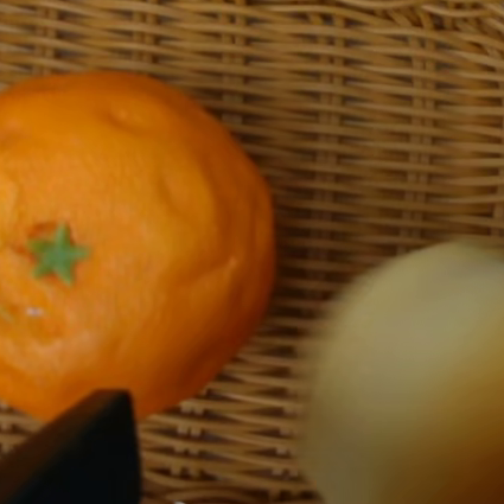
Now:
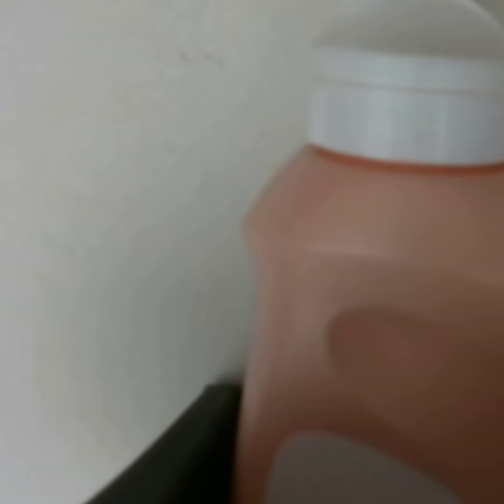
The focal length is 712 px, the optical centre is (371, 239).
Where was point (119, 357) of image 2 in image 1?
out of view
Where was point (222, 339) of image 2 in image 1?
out of view
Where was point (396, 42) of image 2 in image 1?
out of view
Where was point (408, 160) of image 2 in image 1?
out of view
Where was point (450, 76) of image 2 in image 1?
out of view
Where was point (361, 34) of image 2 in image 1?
out of view
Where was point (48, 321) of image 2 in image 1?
out of view
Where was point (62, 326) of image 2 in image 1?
out of view
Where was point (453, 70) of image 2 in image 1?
out of view
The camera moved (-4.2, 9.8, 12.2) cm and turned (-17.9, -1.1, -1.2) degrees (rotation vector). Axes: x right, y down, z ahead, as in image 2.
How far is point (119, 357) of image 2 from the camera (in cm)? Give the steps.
In image 1: out of view, so can't triangulate
Depth ≈ 11.8 cm
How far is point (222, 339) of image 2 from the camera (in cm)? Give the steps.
In image 1: out of view, so can't triangulate
Depth ≈ 11.8 cm
